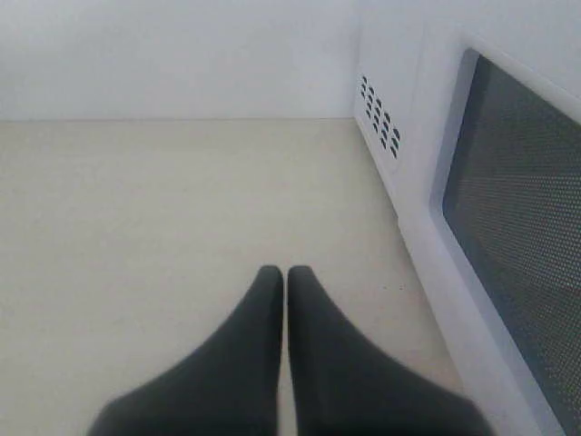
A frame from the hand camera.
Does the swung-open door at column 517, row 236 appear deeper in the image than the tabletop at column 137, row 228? nope
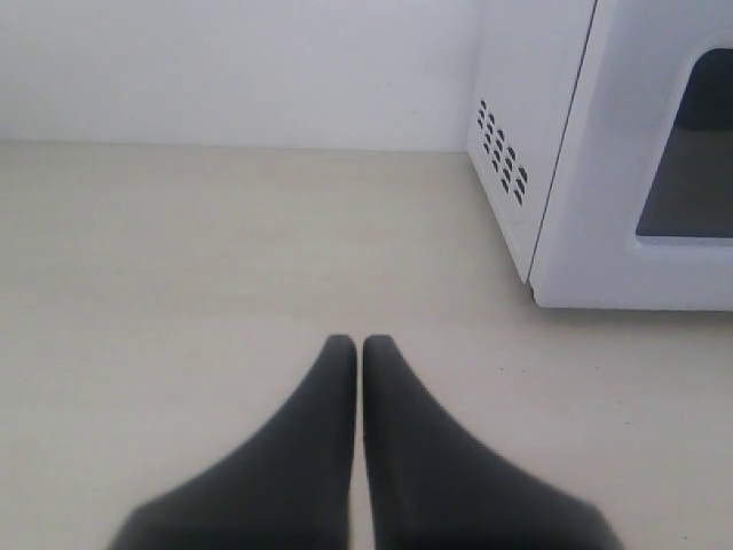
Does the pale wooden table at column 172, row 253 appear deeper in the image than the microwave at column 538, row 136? yep
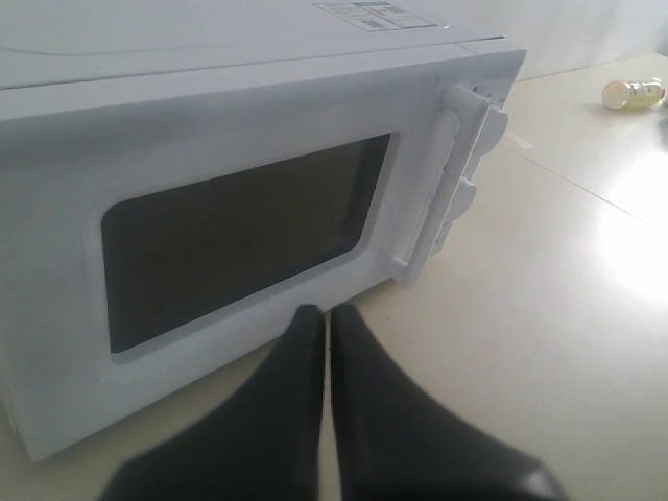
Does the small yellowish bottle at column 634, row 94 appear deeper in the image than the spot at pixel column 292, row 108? yep
